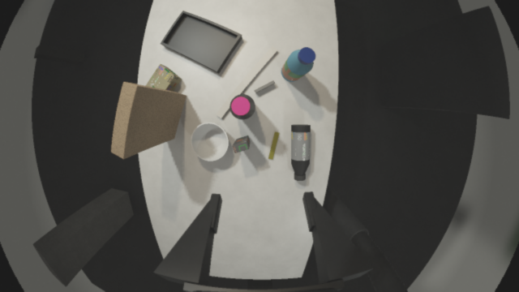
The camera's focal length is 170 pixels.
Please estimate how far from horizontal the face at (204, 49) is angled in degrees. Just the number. 0
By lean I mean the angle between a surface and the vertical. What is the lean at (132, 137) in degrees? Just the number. 0
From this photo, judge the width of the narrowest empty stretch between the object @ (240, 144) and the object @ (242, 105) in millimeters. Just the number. 42
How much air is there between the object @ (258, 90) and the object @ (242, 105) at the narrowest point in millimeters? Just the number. 19
